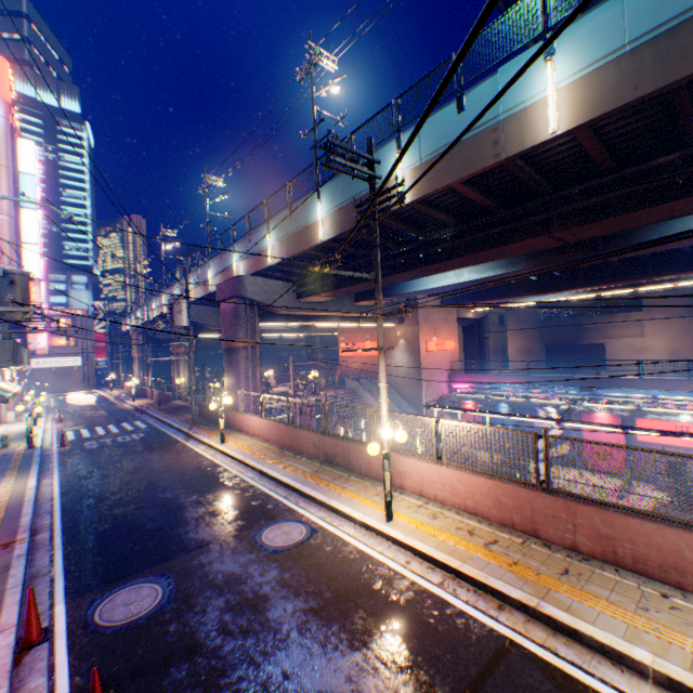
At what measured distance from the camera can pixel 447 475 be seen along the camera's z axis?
8.86 metres

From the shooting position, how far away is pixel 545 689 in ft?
14.3

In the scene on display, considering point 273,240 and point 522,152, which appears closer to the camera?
point 522,152

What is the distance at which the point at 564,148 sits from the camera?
9766 millimetres

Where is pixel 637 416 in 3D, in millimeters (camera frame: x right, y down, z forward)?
(20164, 4844, 24031)

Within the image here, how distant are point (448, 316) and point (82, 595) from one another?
3429cm

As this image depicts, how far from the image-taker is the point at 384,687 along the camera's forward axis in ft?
14.8

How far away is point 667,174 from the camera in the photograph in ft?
32.0

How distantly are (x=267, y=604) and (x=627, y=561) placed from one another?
6365mm

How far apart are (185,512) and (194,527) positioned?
1.10 m

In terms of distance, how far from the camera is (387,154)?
13109 mm

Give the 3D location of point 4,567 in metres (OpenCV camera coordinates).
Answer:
(-7.13, 4.62, 7.23)

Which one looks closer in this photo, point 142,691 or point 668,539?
point 142,691

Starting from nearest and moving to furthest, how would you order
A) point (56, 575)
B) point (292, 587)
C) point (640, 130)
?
point (292, 587)
point (56, 575)
point (640, 130)

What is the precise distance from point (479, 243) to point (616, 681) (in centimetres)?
1302

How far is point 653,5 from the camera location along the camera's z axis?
730 centimetres

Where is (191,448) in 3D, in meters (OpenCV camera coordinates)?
(-7.46, 4.91, 16.64)

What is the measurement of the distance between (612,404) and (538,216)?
10452mm

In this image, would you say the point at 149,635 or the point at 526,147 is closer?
the point at 149,635

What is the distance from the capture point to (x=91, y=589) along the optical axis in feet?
22.1

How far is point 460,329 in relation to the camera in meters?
42.8

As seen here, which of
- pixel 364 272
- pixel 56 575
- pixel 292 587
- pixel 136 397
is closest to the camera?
pixel 292 587

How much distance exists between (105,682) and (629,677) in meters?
6.95
